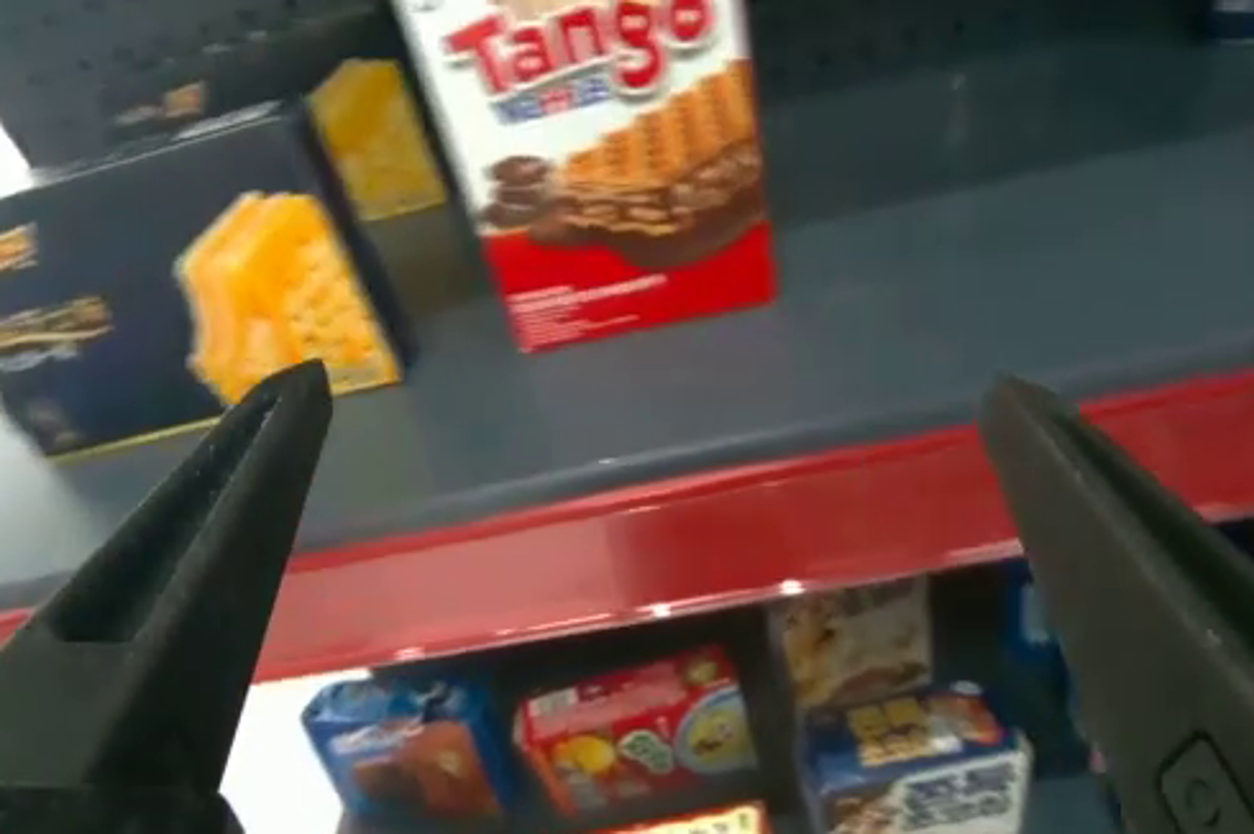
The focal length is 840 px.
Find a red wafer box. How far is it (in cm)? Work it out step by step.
Pixel: (602, 141)
Edges: (452, 164), (759, 123)
Apparent size = sqrt((759 - 452)^2 + (164 - 123)^2) = 310 px
True size: about 9.9 cm
Depth = focal length * true size / apparent size = 840 * 9.9 / 310 = 26.8 cm
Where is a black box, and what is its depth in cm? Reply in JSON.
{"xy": [154, 280], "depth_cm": 29.7}
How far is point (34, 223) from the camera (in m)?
0.286
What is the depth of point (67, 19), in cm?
43.7
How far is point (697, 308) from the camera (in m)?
0.307
